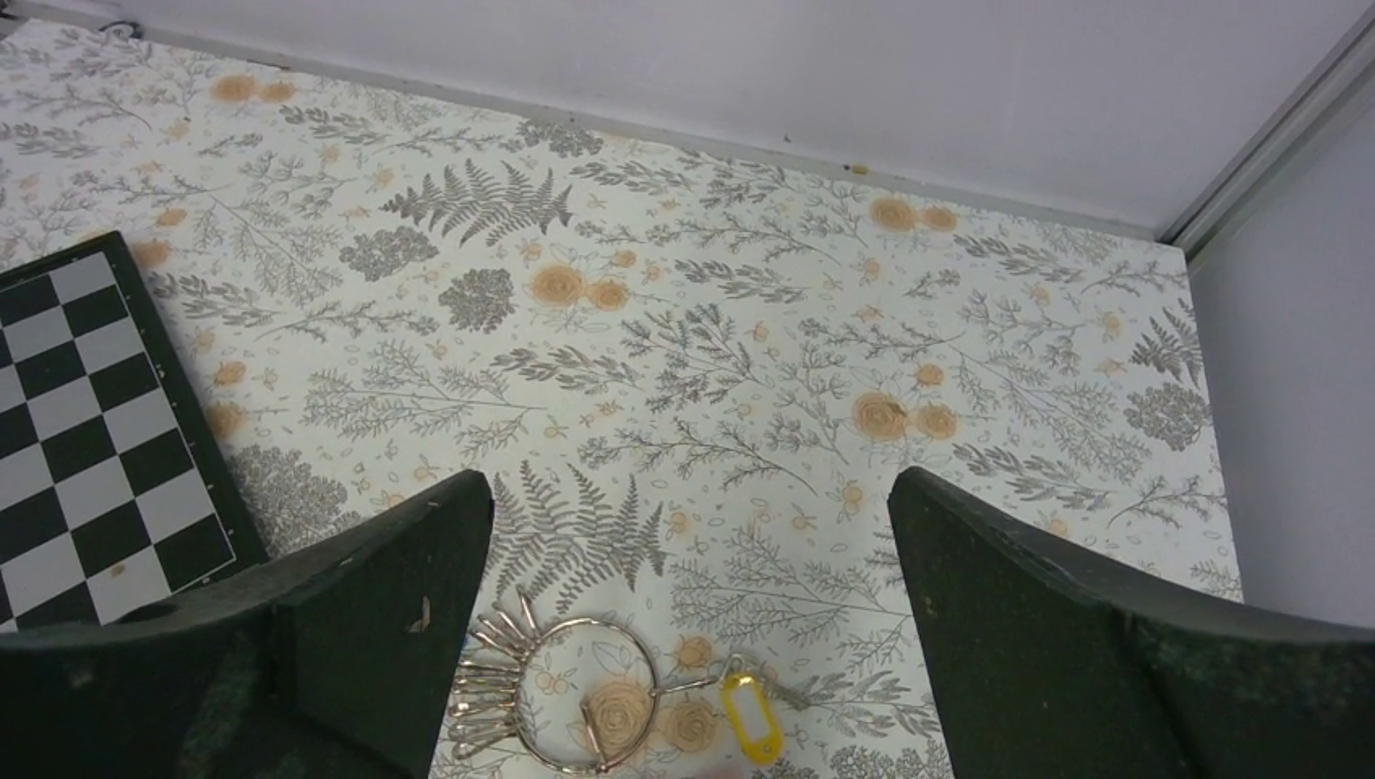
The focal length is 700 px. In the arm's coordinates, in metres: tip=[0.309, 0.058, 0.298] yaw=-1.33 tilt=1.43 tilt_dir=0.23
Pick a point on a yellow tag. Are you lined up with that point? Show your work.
Yellow tag: at (756, 729)
Going straight down, the gripper lands at: (674, 699)
Error right in the picture ≈ 0.047 m
Error up in the picture ≈ -0.016 m
Picture right, in the arm's axes = (cos(yaw), sin(yaw)) = (cos(-1.33), sin(-1.33)) = (0.238, -0.971)
Picture up, in the arm's axes = (-sin(yaw), cos(yaw)) = (0.971, 0.238)
Move = error right × picture right + error up × picture up = 0.047 × (0.238, -0.971) + (-0.016) × (0.971, 0.238) = (-0.004, -0.049) m
Goal = tip + move = (0.309, 0.058) + (-0.004, -0.049) = (0.305, 0.009) m
Distance to move = √((-0.004)² + (-0.049)²) = 0.049 m
Lined up (within 0.02 m)? 0.049 ≥ 0.02, so no
